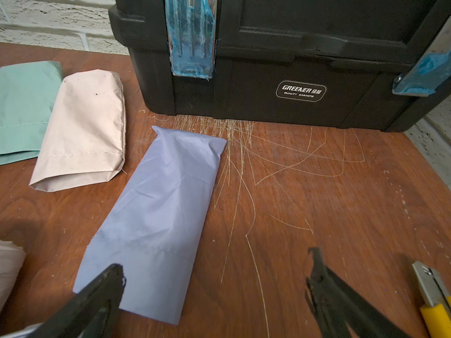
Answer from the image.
Q: side-to-side offset of the yellow utility knife at x=443, y=313 from fingertips
Give it in mm.
A: 169 right
Q: If the end effector travels 50 mm straight along where it's pointed, does it stop short of the yellow utility knife at x=443, y=313? Yes or no?
A: No
Q: For alignment with the yellow utility knife at x=443, y=313, how much vertical motion in the tool frame does the gripper need, in mm?
A: 69 down
